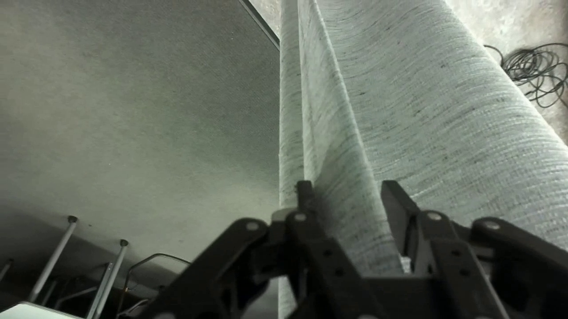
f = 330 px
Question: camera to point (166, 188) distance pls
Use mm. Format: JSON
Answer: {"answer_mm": 2391}

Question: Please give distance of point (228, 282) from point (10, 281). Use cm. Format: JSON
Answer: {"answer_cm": 472.0}

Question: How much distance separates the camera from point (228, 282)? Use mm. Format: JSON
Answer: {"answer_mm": 96}

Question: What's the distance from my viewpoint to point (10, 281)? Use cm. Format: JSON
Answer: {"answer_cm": 353.8}

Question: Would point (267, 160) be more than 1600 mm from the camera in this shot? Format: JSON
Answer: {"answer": true}

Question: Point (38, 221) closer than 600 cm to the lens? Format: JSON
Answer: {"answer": true}

